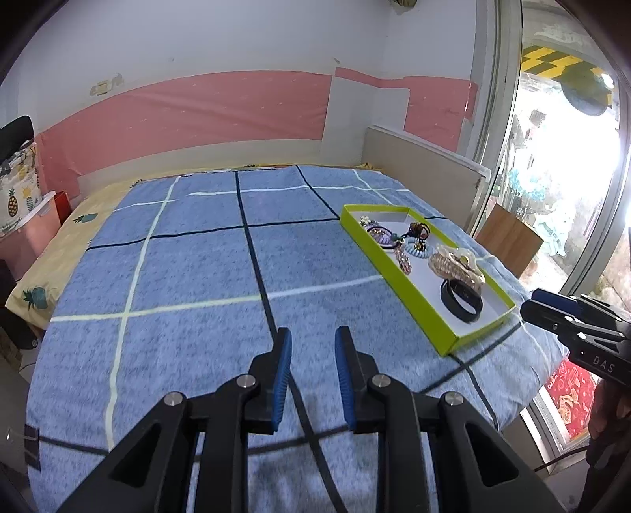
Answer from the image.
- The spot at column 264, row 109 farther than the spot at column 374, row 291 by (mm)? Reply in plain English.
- The spot at column 264, row 109 is 913 millimeters farther back.
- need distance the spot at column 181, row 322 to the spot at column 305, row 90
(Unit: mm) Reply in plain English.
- Looks like 1498 millimeters.
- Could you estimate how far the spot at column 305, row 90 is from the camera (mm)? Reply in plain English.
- 1173 millimeters, roughly.
